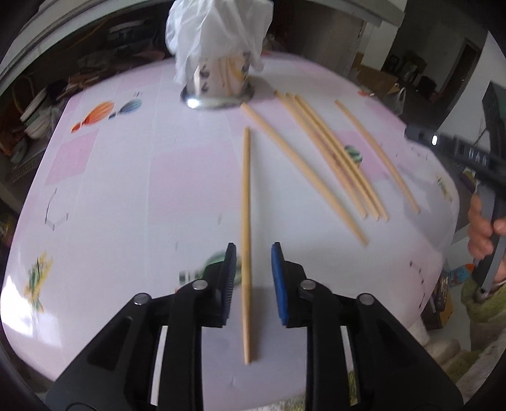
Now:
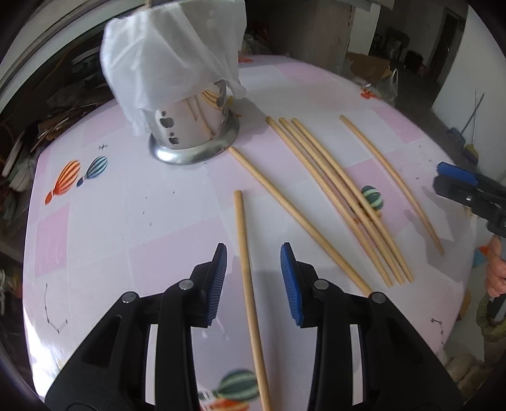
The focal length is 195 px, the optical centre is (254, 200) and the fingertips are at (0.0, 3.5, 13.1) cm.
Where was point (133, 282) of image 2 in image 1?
[148, 189]
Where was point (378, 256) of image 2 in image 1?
[354, 191]
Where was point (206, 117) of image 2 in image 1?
[230, 84]
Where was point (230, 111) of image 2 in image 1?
[248, 83]
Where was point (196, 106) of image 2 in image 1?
[225, 76]
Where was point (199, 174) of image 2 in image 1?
[218, 116]
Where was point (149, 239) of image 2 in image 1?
[170, 152]
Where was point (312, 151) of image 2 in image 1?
[308, 115]
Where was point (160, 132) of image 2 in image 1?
[195, 83]
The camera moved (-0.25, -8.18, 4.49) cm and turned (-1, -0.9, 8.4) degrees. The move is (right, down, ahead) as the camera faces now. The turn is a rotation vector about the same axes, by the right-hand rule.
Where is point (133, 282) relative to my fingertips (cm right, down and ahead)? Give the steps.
Match in image 1: (148, 189)
Lens distortion: too large to triangulate
Depth ≈ 13.6 cm
Right of the camera ≈ -10.7 cm
Down from the camera ≈ 7.2 cm
Offset = (right, down, depth) - fingertips = (-10.7, 7.2, 13.6) - (0.0, 3.5, 13.1) = (-10.7, 3.7, 0.5) cm
If I closed now, would that point be between the fingertips? no
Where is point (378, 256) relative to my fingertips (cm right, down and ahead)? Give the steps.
Match in image 1: (354, 191)
Lens distortion: too large to triangulate
Depth ≈ 14.9 cm
Right of the camera ≈ 11.5 cm
Down from the camera ≈ 5.2 cm
Offset = (right, down, depth) - fingertips = (11.5, 5.2, 14.9) - (0.0, 3.5, 13.1) = (11.5, 1.7, 1.8) cm
If I closed now, would that point be between the fingertips? no
